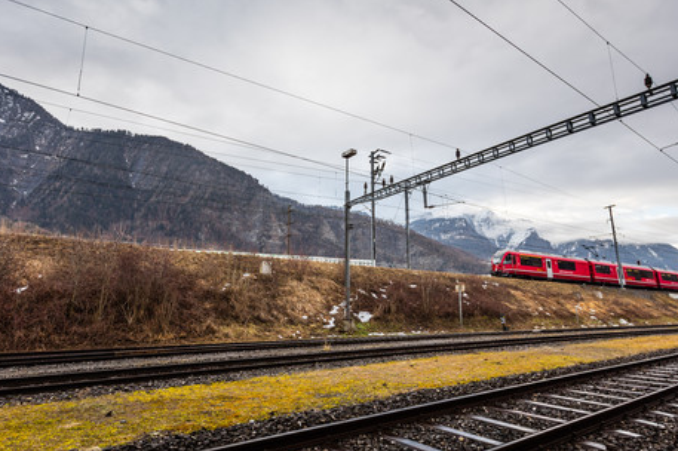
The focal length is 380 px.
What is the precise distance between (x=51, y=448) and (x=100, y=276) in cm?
1456

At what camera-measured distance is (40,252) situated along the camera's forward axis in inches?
766

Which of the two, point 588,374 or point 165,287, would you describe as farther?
point 165,287

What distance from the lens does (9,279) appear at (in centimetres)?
1634

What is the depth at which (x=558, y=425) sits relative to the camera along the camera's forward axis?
5.13m

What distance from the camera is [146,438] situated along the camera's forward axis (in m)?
5.05

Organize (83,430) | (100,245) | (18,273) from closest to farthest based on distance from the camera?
1. (83,430)
2. (18,273)
3. (100,245)

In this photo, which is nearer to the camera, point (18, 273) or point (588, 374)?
point (588, 374)

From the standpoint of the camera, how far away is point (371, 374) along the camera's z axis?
9398 mm

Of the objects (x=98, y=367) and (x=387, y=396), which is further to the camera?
(x=98, y=367)

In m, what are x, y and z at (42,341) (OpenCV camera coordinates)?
(-10.84, 4.27, 14.47)

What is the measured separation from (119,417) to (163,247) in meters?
18.9

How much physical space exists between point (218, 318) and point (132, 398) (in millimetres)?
12572

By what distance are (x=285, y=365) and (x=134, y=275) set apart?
10825 millimetres

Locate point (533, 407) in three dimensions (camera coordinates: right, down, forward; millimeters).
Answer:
(3405, 3174, 6565)

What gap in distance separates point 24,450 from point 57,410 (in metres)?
2.07

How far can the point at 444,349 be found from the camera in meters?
14.0

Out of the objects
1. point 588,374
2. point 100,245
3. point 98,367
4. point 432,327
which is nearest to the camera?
point 588,374

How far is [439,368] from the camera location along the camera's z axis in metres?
10.2

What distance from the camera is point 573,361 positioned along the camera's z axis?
11.8 meters

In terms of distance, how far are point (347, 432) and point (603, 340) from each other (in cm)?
1994

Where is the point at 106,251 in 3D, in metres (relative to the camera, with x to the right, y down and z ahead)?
(-11.71, 1.31, 19.71)

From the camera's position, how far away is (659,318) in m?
40.4
